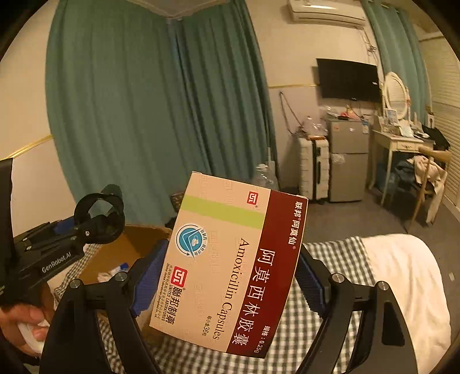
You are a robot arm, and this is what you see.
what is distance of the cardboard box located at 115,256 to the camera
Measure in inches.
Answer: around 15.7 inches
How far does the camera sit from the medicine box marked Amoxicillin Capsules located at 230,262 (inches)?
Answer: around 3.6 inches
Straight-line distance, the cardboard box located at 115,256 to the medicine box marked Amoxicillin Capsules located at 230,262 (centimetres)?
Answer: around 47.0 centimetres
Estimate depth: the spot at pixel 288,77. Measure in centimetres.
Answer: around 145.3 centimetres
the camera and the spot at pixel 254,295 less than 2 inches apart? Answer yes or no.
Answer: no
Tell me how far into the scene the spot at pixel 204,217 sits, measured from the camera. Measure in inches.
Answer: around 3.9 inches
